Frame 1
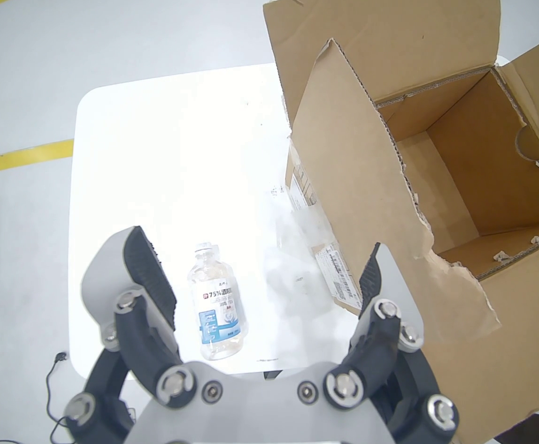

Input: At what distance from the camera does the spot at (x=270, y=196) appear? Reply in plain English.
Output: The spot at (x=270, y=196) is at a depth of 428 millimeters.
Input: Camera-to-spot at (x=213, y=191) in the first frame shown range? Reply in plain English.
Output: The distance between the camera and the spot at (x=213, y=191) in the first frame shown comes out to 430 millimeters.
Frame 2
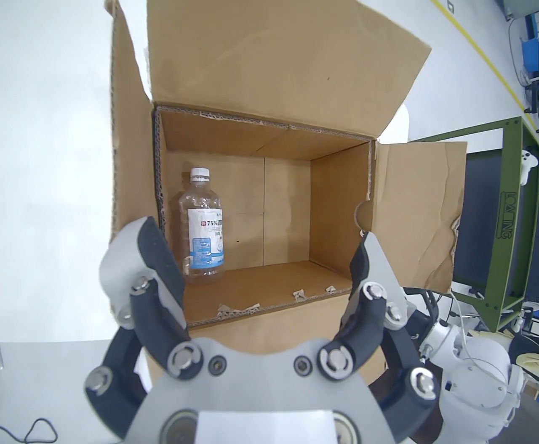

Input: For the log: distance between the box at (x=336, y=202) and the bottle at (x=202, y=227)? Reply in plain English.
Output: The box at (x=336, y=202) and the bottle at (x=202, y=227) are 244 millimeters apart.
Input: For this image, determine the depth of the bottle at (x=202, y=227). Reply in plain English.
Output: The bottle at (x=202, y=227) lies at roughly 297 millimeters from the camera.
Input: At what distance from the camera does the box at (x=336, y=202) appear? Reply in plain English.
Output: Judging by eye, the box at (x=336, y=202) is 373 millimeters from the camera.
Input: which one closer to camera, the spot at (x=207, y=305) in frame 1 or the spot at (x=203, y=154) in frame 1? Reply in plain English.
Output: Between the spot at (x=207, y=305) in frame 1 and the spot at (x=203, y=154) in frame 1, the one that comes first in depth is the spot at (x=207, y=305) in frame 1.
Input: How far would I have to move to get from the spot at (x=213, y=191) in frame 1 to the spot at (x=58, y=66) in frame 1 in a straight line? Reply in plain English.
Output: The distance of the spot at (x=213, y=191) in frame 1 from the spot at (x=58, y=66) in frame 1 is about 1685 millimeters.
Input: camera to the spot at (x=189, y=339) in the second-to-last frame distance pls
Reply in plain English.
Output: From where the picture was taken, the spot at (x=189, y=339) in the second-to-last frame is about 373 millimeters away.
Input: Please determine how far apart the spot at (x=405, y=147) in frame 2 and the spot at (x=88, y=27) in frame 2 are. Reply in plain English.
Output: distance from the spot at (x=405, y=147) in frame 2 to the spot at (x=88, y=27) in frame 2 is roughly 519 millimeters
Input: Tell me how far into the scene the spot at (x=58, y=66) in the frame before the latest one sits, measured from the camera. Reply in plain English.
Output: Relative to the camera, the spot at (x=58, y=66) in the frame before the latest one sits at a depth of 1252 millimeters.
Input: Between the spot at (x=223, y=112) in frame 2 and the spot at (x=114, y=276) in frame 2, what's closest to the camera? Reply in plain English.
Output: Weighing the spot at (x=223, y=112) in frame 2 against the spot at (x=114, y=276) in frame 2 for camera distance, the nearer is the spot at (x=114, y=276) in frame 2.
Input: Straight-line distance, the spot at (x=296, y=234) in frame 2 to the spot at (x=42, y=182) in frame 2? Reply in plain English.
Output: The segment joining the spot at (x=296, y=234) in frame 2 and the spot at (x=42, y=182) in frame 2 has a length of 437 millimeters.
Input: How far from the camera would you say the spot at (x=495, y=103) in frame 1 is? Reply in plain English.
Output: Measured from the camera, the spot at (x=495, y=103) in frame 1 is 315 millimeters away.
